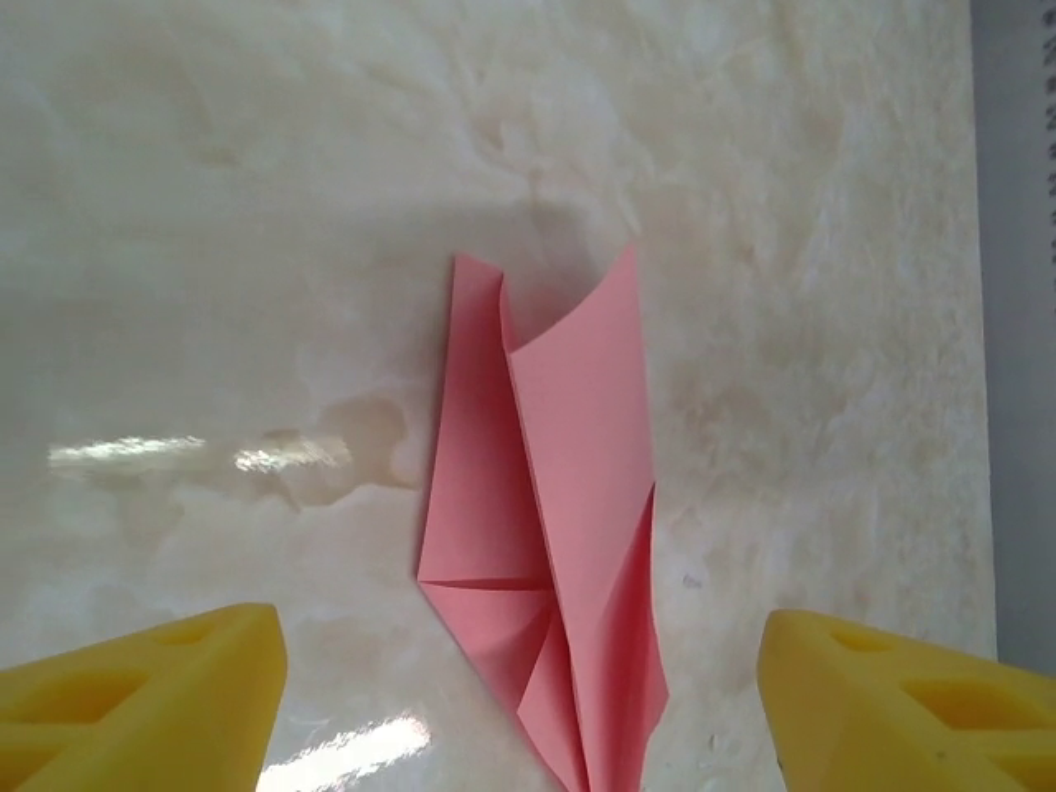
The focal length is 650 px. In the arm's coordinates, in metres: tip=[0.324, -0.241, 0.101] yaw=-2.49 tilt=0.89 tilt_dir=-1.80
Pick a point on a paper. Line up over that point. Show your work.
Paper: at (533, 570)
Where the gripper would land: (273, 556)
Error right in the picture ≈ 0.084 m
Error up in the picture ≈ -0.014 m
Picture right, in the arm's axes = (cos(yaw), sin(yaw)) = (cos(-2.49), sin(-2.49)) = (-0.795, -0.606)
Picture up, in the arm's axes = (-sin(yaw), cos(yaw)) = (0.606, -0.795)
Move = error right * picture right + error up * picture up = 0.084 * (-0.795, -0.606) + (-0.014) * (0.606, -0.795) = (-0.075, -0.040) m
Target = tip + move = (0.324, -0.241) + (-0.075, -0.040) = (0.249, -0.281) m
Length of the move = sqrt((-0.075)^2 + (-0.040)^2) = 0.085 m
Already lined up (within 0.02 m)? 0.085 >= 0.02, so no
